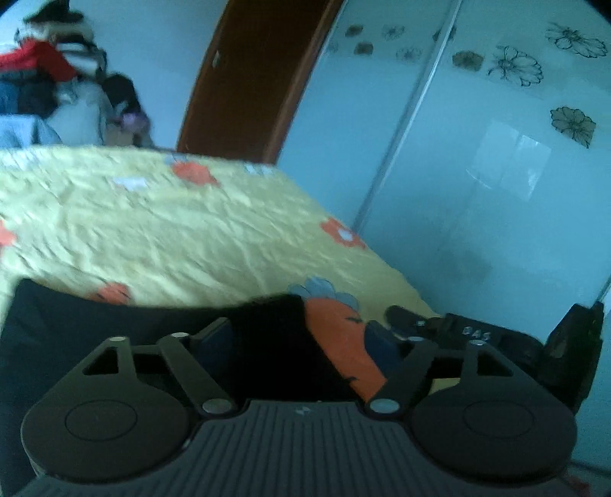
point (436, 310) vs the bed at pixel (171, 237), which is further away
point (436, 310)
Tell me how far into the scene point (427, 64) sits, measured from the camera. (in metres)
0.689
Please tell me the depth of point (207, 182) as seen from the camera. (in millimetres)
478
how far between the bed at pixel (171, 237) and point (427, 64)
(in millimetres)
896
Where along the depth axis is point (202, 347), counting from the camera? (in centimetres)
10.1
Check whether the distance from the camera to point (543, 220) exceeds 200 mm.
Yes
